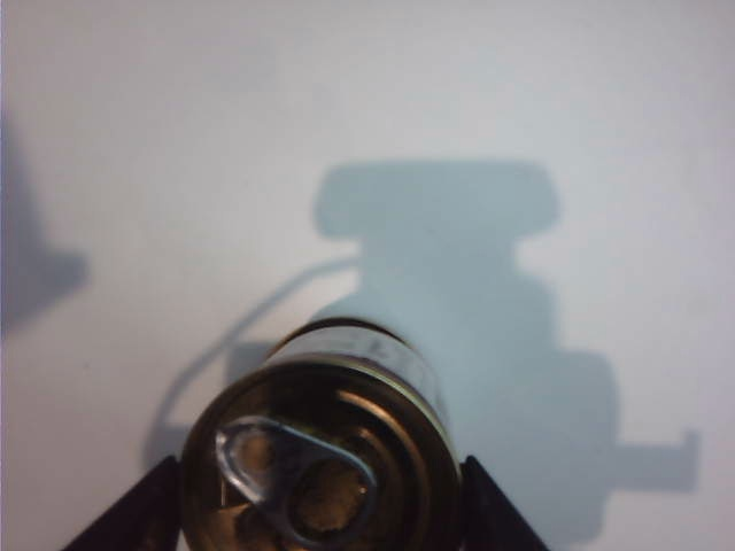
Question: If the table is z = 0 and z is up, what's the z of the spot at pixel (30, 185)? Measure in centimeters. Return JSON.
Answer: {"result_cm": 0.0}

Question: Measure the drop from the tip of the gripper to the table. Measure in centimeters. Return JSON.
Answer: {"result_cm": 8.9}

